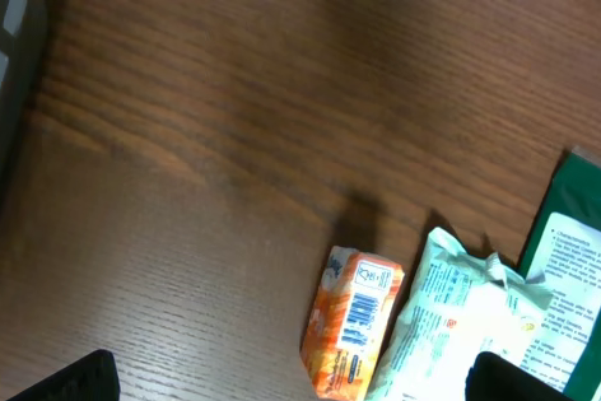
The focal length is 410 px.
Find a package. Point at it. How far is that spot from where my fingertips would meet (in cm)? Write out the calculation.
Where the fingertips would meet: at (285, 375), depth: about 9.5 cm
Package: at (360, 279), depth: about 20.3 cm
Forward = object depth - fingertip depth = 20.3 - 9.5 = 10.8 cm
Right of the fingertips: about 3.6 cm
Down from the fingertips: about -0.9 cm
Distance = sqrt(forward^2 + right^2 + down^2) = sqrt(10.8^2 + 3.6^2 + (-0.9)^2) = 11.4 cm
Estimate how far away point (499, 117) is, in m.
0.264
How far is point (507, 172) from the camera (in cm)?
26.5
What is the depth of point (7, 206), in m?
0.235
